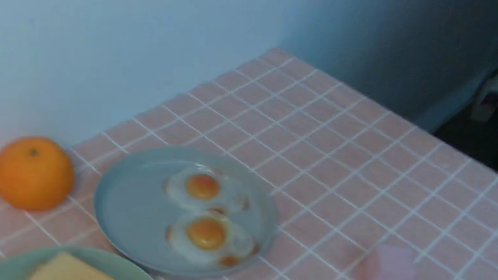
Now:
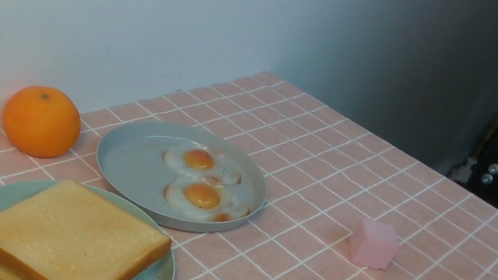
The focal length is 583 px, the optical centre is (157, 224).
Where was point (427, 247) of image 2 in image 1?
[447, 257]
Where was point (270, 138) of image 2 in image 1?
[279, 141]
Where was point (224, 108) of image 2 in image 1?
[228, 108]
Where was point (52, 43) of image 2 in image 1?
[33, 91]
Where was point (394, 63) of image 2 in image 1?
[416, 16]
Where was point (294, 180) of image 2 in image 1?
[305, 192]
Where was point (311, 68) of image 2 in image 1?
[322, 44]
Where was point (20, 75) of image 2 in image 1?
[4, 130]
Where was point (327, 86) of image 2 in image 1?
[342, 57]
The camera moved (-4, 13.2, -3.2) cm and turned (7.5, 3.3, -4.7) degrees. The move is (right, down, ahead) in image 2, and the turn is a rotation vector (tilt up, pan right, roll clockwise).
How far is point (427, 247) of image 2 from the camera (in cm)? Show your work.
Match in image 1: (447, 257)
Lens distortion: small
Without the rotation = (447, 257) rotated by (-7.5, -3.3, 4.7) degrees = (404, 355)
Disparity in y = 355 - 247 = 108 px
Pixels from centre = 355 - 224 = 131 px
Depth = (focal length * move down - pixels from centre * move ahead) / disparity = (583 * 13.2 - 131 * (-3.2)) / 108 = (7695.6 - (-419.2)) / 108 = 8114.8 / 108 = 75.1 cm
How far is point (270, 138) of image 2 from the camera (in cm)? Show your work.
Match in image 1: (279, 141)
Lens distortion: small
Without the rotation = (279, 141) rotated by (-7.5, -3.3, 4.7) degrees = (247, 227)
Disparity in y = 227 - 138 = 89 px
Pixels from centre = 227 - 224 = 3 px
Depth = (focal length * move down - pixels from centre * move ahead) / disparity = (583 * 13.2 - 3 * (-3.2)) / 89 = (7695.6 - (-9.6)) / 89 = 7705.2 / 89 = 86.6 cm
